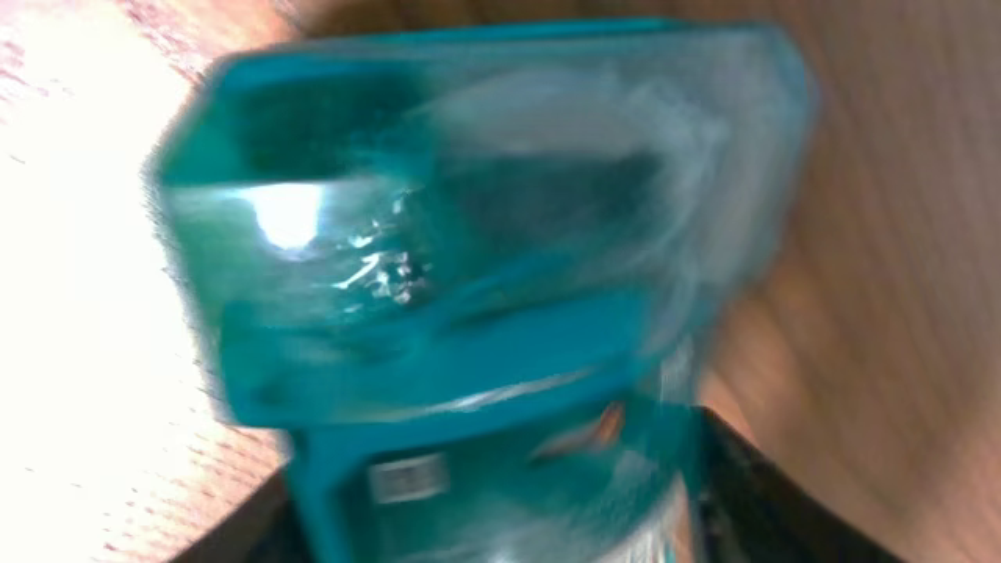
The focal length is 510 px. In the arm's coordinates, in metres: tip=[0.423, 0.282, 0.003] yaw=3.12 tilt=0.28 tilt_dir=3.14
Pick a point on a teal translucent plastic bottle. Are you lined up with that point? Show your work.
Teal translucent plastic bottle: at (505, 437)
Going straight down, the gripper lands at: (480, 427)
Gap right in the image ~ -0.005 m (as if seen from straight overhead; perspective puts the point's pixel right of the landing spot)
Gap up in the image ~ 0.027 m
Image right, in the arm's axes = (cos(yaw), sin(yaw)) = (cos(3.12), sin(3.12)) = (-1.000, 0.022)
Image up, in the arm's axes = (-sin(yaw), cos(yaw)) = (-0.022, -1.000)
Move = gap right * image right + gap up * image up = -0.005 * (-1.000, 0.022) + 0.027 * (-0.022, -1.000) = (0.004, -0.027) m
New position = tip + move = (0.423, 0.282) + (0.004, -0.027) = (0.427, 0.255) m
Distance to move = sqrt(0.004**2 + (-0.027)**2) = 0.027 m
Lined up (within 0.02 m)? 0.027 >= 0.02, so no
